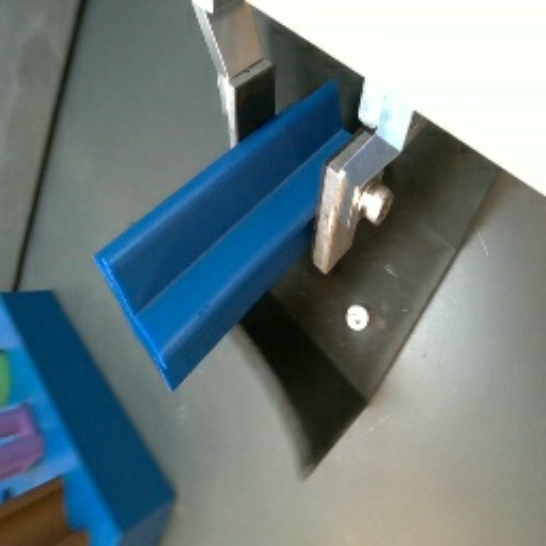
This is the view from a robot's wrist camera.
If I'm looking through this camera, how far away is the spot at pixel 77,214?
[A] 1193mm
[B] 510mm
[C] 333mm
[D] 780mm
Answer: C
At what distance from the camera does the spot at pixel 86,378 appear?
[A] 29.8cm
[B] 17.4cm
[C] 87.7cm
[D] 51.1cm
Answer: A
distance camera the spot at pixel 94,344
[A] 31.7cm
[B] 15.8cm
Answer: A
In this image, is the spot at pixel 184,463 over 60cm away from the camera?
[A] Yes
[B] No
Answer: B
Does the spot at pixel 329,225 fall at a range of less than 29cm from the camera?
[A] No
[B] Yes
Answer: B
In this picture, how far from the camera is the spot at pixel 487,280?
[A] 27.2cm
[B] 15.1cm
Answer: B
